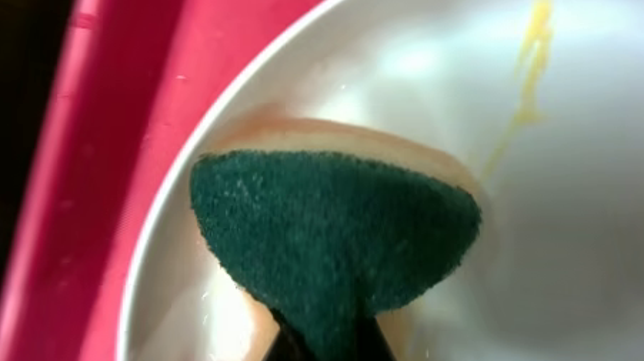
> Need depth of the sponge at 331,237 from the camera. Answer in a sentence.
The camera is 78mm from the sponge at 331,237.
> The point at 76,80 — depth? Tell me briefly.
Roughly 87mm from the viewpoint.
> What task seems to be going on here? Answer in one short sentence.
A dirty white dish is being wiped with a sponge.
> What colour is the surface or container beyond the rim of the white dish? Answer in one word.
Pink
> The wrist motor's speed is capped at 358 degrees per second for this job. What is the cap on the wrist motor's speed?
358 degrees per second
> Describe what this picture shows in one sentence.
A dark green scrubbing pad with a pale layer beneath it is pressed against a shiny white dish that has a yellow smear, with something pink beside it.
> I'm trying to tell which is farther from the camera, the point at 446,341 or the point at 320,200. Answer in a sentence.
I'd go with the point at 446,341.
